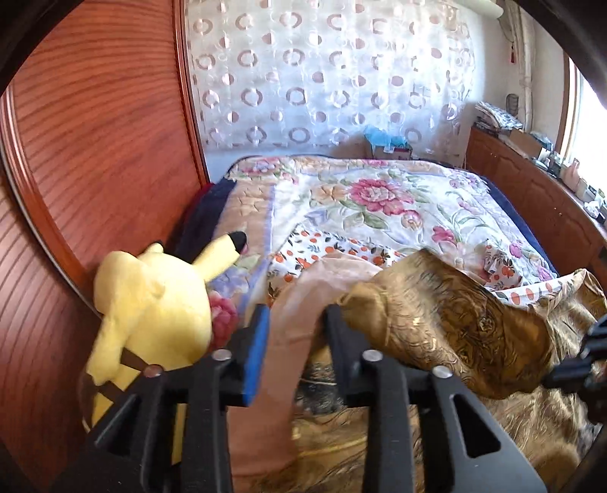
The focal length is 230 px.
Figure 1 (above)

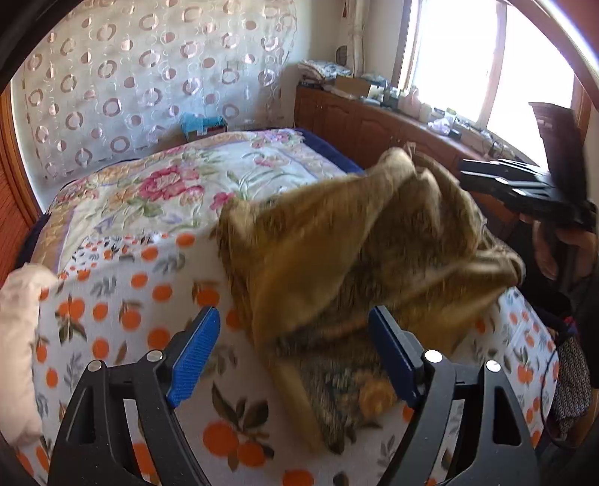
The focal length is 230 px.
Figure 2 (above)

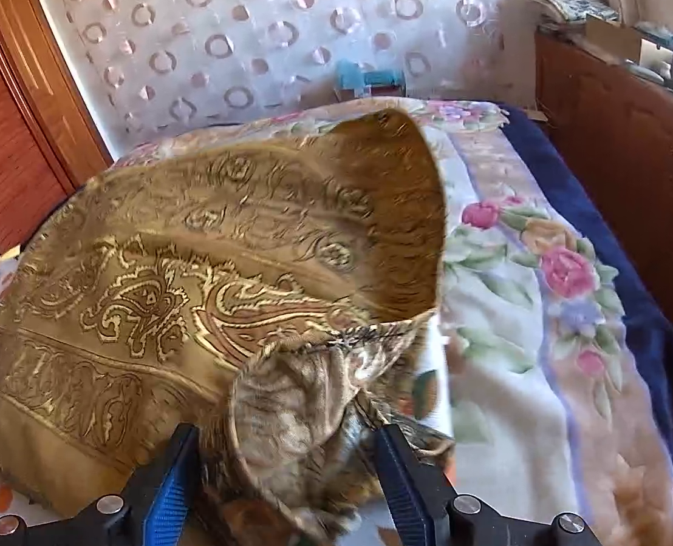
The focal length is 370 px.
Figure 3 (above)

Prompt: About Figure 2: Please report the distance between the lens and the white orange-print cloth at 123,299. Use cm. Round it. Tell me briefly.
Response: I'd say 16 cm.

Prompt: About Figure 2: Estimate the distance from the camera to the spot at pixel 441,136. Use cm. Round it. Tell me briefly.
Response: The depth is 97 cm.

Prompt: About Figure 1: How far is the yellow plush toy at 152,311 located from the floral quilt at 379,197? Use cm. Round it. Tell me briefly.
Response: Just about 81 cm.

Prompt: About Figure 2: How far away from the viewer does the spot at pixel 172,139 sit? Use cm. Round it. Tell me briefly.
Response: I'd estimate 144 cm.

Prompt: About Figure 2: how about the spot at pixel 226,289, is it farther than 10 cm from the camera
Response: Yes.

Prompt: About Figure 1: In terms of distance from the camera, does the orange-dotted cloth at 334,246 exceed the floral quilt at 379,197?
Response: No.

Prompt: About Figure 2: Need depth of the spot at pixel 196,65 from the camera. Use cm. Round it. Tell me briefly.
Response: I'd say 114 cm.

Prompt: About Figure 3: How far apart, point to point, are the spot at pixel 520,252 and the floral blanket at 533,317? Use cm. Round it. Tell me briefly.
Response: Close to 15 cm.

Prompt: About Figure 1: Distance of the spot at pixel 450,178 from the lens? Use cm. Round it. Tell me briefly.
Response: The camera is 97 cm from the spot at pixel 450,178.

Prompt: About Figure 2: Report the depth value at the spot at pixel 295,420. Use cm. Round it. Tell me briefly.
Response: Close to 11 cm.

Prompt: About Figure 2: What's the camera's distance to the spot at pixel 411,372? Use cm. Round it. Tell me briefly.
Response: Depth: 6 cm.

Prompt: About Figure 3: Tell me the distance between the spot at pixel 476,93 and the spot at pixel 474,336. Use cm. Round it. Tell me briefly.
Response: That's roughly 163 cm.

